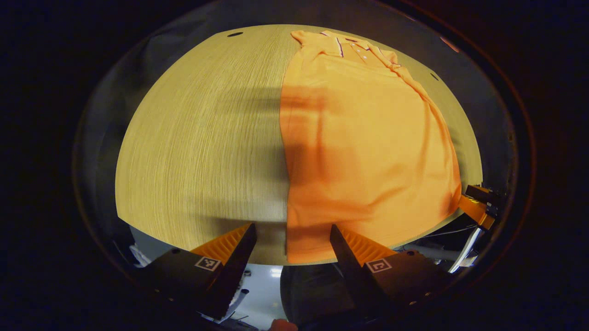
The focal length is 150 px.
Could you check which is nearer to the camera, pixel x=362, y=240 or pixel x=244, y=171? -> pixel x=362, y=240
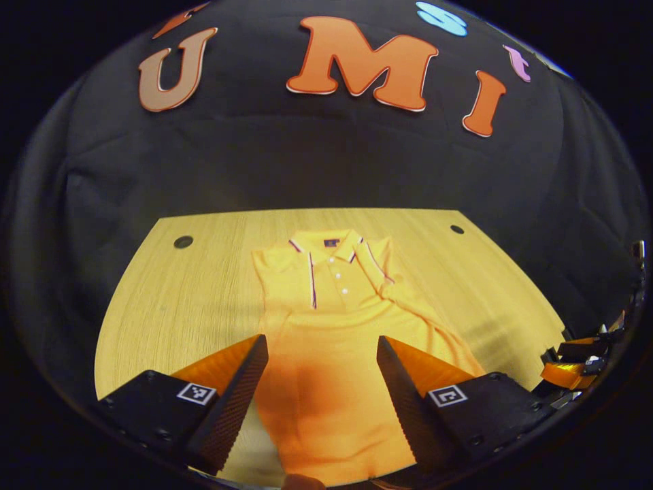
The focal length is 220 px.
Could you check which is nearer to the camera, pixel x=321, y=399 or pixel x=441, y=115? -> pixel x=321, y=399
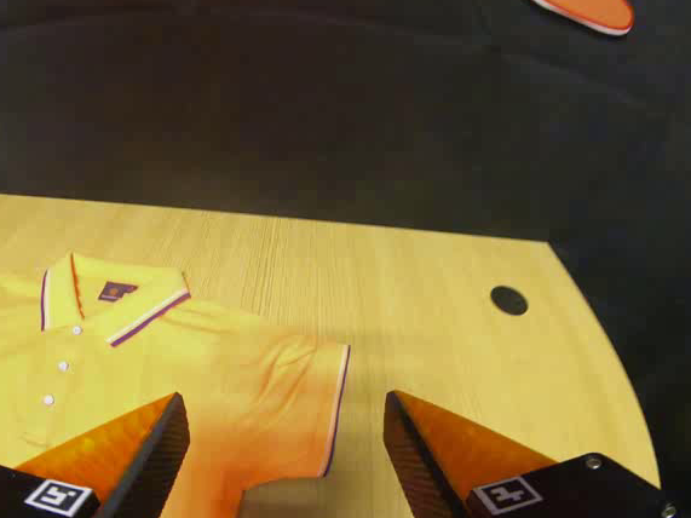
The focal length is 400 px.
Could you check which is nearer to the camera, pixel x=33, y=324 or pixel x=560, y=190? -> pixel x=33, y=324
